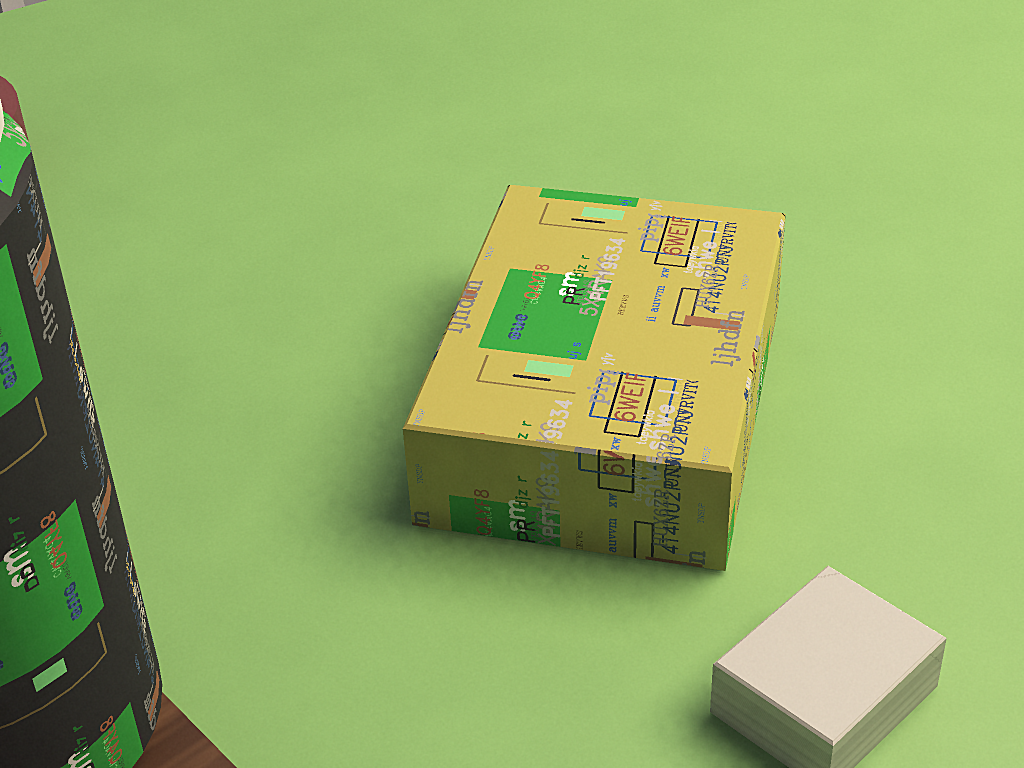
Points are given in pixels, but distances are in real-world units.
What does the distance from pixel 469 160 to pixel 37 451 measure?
0.785 feet

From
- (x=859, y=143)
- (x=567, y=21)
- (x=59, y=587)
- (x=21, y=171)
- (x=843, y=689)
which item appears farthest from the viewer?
(x=567, y=21)

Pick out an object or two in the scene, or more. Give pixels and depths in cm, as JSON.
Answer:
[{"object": "block", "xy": [826, 674], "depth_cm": 31.7}]

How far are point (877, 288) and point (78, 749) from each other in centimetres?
23.0

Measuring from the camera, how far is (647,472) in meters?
0.345

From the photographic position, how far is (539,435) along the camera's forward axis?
34.9cm

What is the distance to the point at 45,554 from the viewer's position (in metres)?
0.274

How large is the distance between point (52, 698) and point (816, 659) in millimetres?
137

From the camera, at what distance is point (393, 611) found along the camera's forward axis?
0.353 meters

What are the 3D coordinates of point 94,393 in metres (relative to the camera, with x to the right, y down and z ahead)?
(-0.099, 0.002, 0.410)

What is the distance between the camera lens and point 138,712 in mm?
313

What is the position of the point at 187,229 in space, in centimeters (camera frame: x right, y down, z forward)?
(-8.7, -4.1, 46.2)

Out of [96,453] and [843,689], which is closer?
[96,453]

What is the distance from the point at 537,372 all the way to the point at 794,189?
13.5cm

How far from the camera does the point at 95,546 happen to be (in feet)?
0.941

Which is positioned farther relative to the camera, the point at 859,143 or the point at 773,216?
the point at 859,143

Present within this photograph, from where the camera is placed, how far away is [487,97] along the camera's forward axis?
510mm

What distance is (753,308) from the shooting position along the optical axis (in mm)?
379
